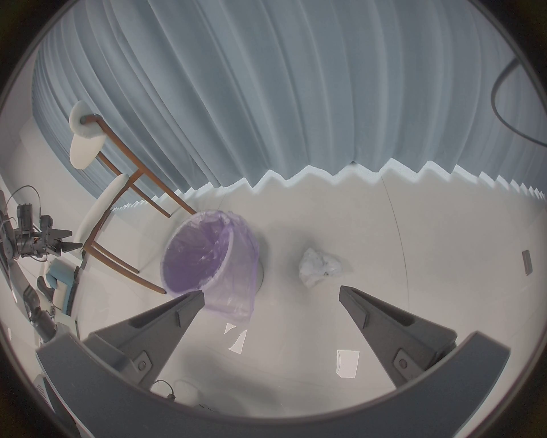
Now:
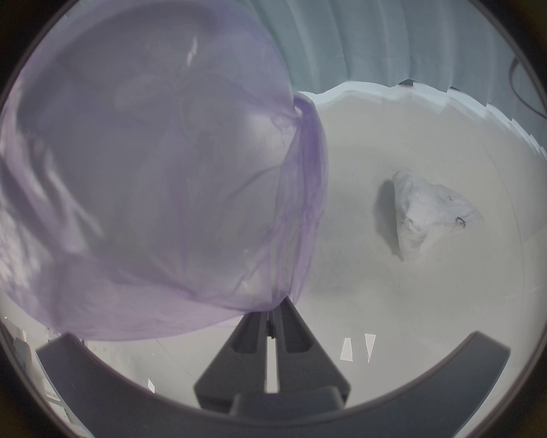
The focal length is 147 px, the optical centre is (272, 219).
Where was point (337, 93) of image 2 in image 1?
[300, 176]
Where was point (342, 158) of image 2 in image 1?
[290, 234]
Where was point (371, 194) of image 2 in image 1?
[299, 256]
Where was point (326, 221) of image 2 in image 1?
[277, 268]
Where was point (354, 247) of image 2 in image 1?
[287, 280]
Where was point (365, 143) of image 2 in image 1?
[304, 224]
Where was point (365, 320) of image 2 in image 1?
[290, 310]
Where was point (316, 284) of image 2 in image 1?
[271, 295]
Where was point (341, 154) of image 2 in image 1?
[290, 231]
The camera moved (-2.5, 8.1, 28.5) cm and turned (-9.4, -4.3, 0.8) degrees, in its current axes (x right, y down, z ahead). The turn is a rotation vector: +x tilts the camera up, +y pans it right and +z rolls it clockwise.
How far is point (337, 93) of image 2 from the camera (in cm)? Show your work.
Same point in image 1: (300, 176)
Lens distortion: too large to triangulate
Depth by eye ≈ 36.1 cm
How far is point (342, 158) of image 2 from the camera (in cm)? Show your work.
Same point in image 1: (290, 234)
Lens distortion: too large to triangulate
Depth by eye ≈ 24.8 cm
